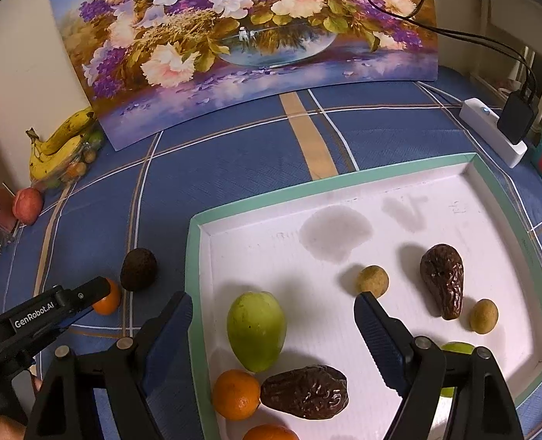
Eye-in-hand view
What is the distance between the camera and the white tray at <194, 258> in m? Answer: 0.17 meters
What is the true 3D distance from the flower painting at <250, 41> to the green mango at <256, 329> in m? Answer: 0.33 meters
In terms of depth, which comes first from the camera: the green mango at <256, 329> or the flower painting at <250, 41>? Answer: the green mango
